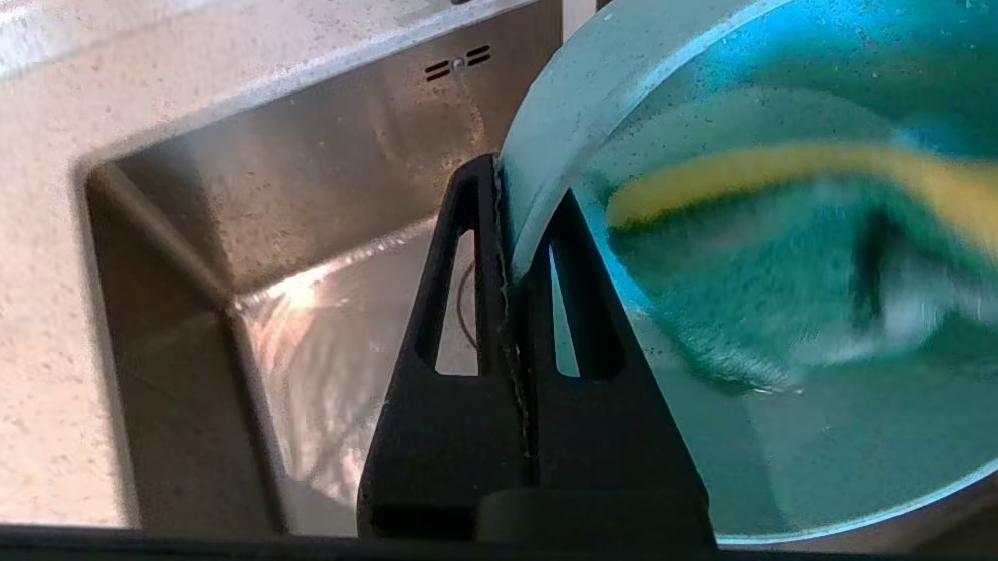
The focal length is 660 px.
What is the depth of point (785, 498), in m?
0.133
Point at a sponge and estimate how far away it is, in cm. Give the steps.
Location: (807, 250)
Edges: (839, 143), (848, 361)
Apparent size = √((848 − 839)² + (361 − 143)²) = 218 px
Actual size ≈ 5.0 cm
Distance from the camera = focal length × actual size ÷ apparent size = 660 × 5.0 ÷ 218 = 15.1 cm
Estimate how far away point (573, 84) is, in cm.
11.3
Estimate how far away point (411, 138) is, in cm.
47.2
